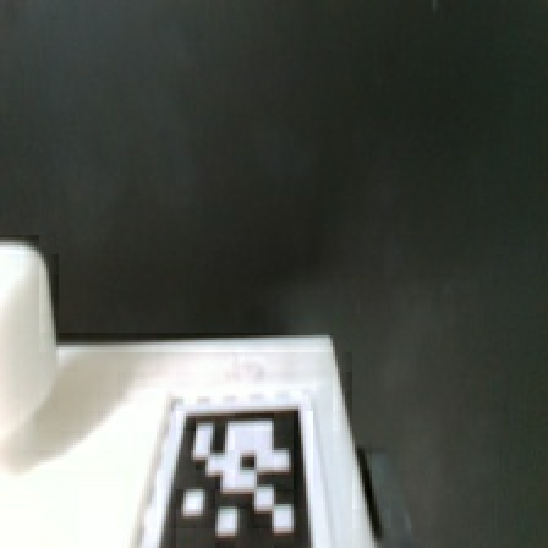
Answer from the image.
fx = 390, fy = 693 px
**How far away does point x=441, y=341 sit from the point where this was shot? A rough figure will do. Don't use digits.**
twelve centimetres

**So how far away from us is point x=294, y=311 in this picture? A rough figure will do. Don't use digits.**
eleven centimetres

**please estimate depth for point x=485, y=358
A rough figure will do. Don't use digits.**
twelve centimetres

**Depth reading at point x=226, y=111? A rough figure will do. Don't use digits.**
ten centimetres

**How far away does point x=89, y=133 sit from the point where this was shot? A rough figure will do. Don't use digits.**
ten centimetres

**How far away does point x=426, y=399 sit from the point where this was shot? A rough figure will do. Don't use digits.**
twelve centimetres

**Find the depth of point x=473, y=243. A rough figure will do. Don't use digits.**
eleven centimetres

